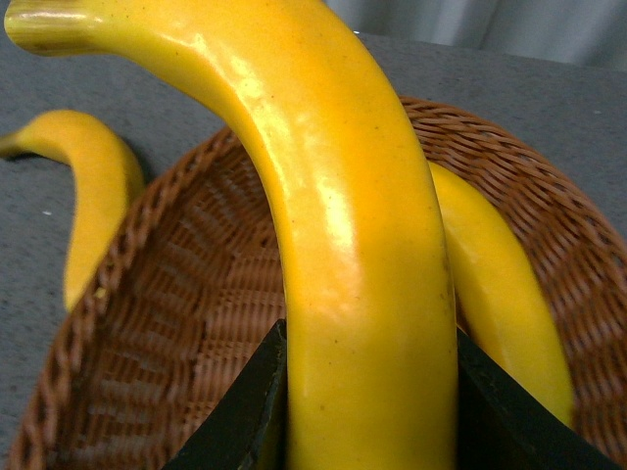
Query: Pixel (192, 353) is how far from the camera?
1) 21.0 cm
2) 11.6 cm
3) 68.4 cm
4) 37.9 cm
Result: 1
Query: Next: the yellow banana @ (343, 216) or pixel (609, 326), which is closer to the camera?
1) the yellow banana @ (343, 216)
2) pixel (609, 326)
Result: 1
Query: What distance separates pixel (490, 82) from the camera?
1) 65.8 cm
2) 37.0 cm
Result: 2
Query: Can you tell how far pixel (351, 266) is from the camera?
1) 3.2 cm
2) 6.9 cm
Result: 2
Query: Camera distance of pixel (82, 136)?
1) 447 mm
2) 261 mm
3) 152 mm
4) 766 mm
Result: 2
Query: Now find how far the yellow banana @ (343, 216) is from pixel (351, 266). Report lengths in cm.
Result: 0.9 cm
